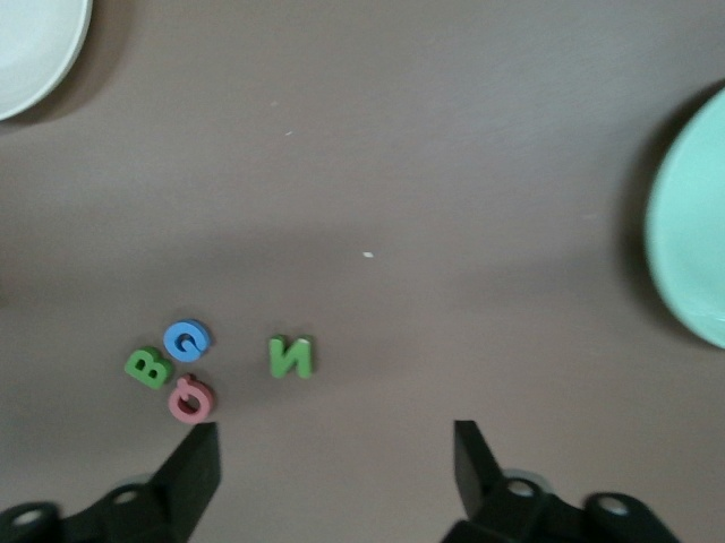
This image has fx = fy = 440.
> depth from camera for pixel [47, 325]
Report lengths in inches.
13.5 inches.
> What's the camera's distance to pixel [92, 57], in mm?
298 millimeters.
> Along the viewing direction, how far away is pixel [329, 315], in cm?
33.1 centimeters.
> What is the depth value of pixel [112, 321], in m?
0.339 meters.
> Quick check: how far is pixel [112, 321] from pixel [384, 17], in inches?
11.8 inches.
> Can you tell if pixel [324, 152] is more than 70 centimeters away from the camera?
Nope.
